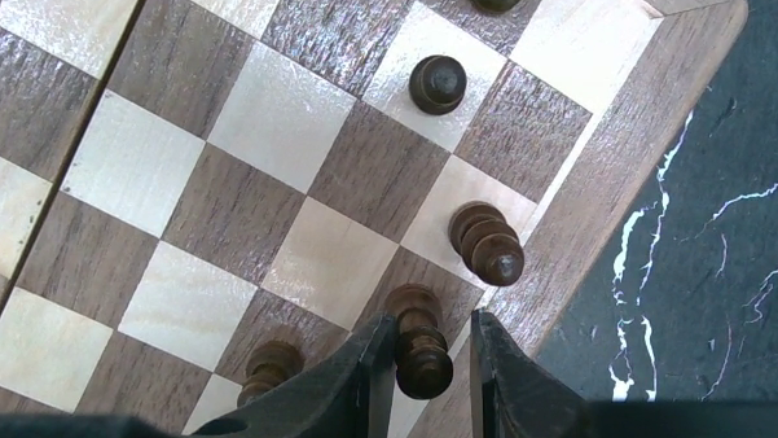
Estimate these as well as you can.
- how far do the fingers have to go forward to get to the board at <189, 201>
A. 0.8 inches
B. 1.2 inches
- B.
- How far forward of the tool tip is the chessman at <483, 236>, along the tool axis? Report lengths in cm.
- 1.1 centimeters.
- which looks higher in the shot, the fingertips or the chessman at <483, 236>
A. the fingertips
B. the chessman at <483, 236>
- B.
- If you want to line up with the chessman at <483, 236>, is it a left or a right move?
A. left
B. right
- B.
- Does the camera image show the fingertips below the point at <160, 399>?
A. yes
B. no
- B.
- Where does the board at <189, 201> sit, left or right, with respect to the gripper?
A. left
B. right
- A.
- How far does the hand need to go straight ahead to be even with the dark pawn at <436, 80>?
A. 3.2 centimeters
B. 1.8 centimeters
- A.
